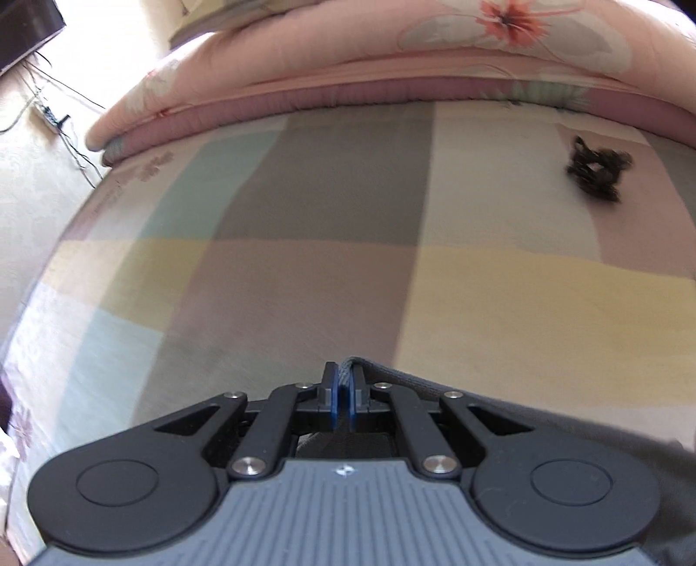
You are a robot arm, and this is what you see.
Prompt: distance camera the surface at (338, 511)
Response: 47 millimetres

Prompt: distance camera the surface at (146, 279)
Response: 347 millimetres

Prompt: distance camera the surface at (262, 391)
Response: 234 millimetres

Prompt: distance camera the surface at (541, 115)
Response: 336 millimetres

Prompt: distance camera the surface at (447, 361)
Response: 212 millimetres

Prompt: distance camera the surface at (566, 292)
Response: 213 millimetres

